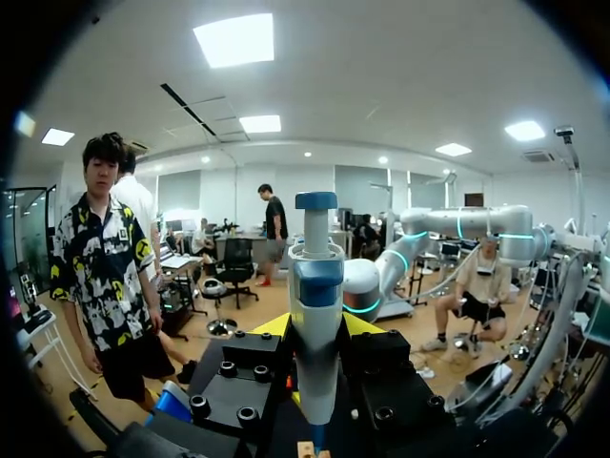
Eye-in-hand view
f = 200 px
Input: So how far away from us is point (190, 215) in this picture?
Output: 486.9 cm
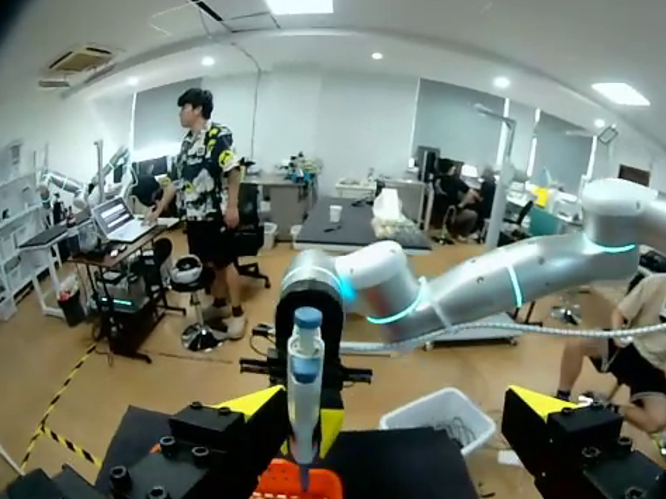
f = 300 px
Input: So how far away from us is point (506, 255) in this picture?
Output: 39.1 cm
